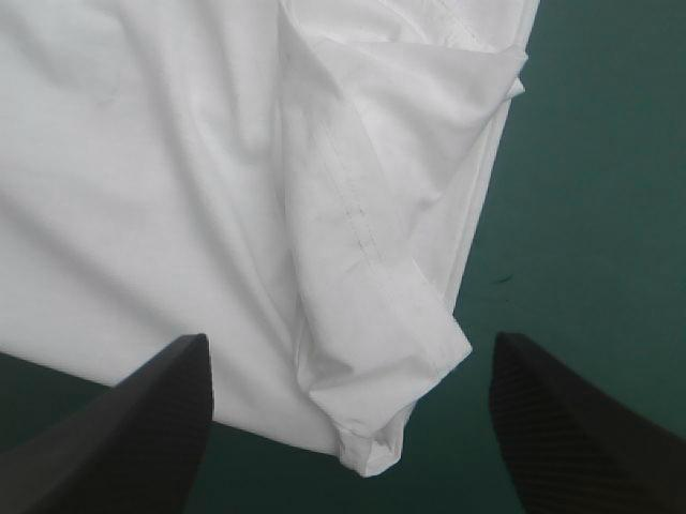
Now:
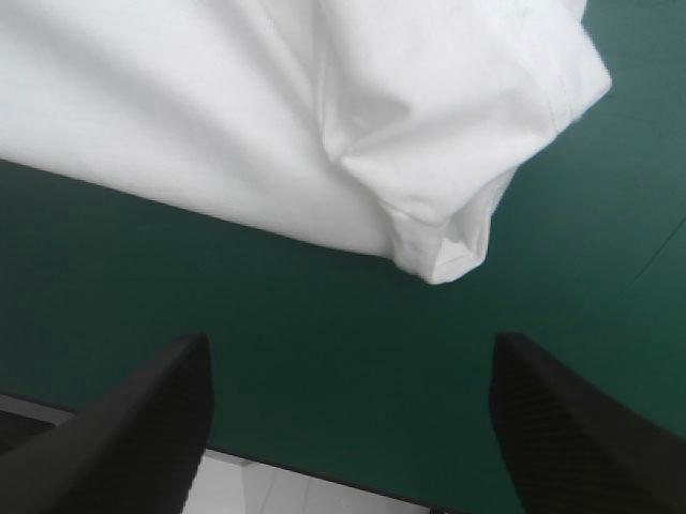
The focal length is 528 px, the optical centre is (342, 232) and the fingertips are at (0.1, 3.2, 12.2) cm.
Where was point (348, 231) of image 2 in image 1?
[309, 437]
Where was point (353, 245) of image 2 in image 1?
[311, 446]
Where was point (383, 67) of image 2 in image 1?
[337, 344]
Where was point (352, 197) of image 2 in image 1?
[313, 414]
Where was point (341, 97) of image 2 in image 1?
[311, 353]
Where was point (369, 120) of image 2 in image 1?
[327, 369]
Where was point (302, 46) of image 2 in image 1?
[288, 315]
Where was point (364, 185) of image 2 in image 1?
[322, 410]
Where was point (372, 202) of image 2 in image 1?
[326, 419]
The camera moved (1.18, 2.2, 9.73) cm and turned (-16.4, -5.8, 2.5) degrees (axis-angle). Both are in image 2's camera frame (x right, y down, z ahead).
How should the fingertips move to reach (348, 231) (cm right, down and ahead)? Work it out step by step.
In image 1: (309, 437)
Lens distortion: small
Without the rotation = (309, 437) rotated by (16.4, 5.8, -2.5) degrees = (368, 276)
Disparity in y = 276 − 231 = 45 px
Pixels from centre = 276 − 232 = 44 px
Depth = (focal length × move down − pixels from centre × move ahead) / disparity = (528 × 2.2 − 44 × 9.73) / 45 = (1161.6 − 428.12) / 45 = 733.48 / 45 = 16.3 cm
Right of the camera = (x − centre x) × depth / focal length = (348 − 342) × 16.3 / 528 = 0.2 cm
Down from the camera = (y − centre y) × depth / focal length = (231 − 232) × 16.3 / 528 = 0.0 cm
Offset = (right, down, depth) − fingertips = (0.2, 0.0, 16.3) − (0.1, 3.2, 12.2) = (0.1, -3.2, 4.1) cm
Would the fingertips close on that exact spot? no
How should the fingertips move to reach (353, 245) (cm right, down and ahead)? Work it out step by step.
In image 1: (311, 446)
Lens distortion: small
Without the rotation = (311, 446) rotated by (16.4, 5.8, -2.5) degrees = (371, 284)
Disparity in y = 284 − 245 = 39 px
Pixels from centre = 284 − 232 = 52 px
Depth = (focal length × move down − pixels from centre × move ahead) / disparity = (528 × 2.2 − 52 × 9.73) / 39 = (1161.6 − 505.96) / 39 = 655.64 / 39 = 16.8 cm
Right of the camera = (x − centre x) × depth / focal length = (353 − 342) × 16.8 / 528 = 0.4 cm
Down from the camera = (y − centre y) × depth / focal length = (245 − 232) × 16.8 / 528 = 0.4 cm
Offset = (right, down, depth) − fingertips = (0.4, 0.4, 16.8) − (0.1, 3.2, 12.2) = (0.3, -2.8, 4.6) cm
Would the fingertips close on that exact spot? no
